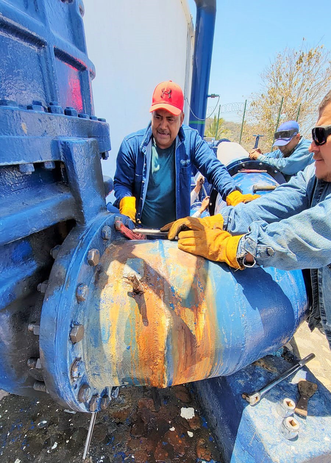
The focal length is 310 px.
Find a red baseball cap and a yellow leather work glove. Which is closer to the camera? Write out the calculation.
Red baseball cap: at (167, 98), depth: about 158.9 cm
Yellow leather work glove: at (211, 245), depth: about 107.6 cm
Comparison: 107.6 < 158.9
Closer: yellow leather work glove
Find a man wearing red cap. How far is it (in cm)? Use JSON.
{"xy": [167, 165], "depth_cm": 174.3}
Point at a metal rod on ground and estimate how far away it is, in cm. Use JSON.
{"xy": [266, 388], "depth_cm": 116.6}
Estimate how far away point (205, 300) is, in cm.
100.2
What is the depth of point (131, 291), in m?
0.955
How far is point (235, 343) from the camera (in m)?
1.020
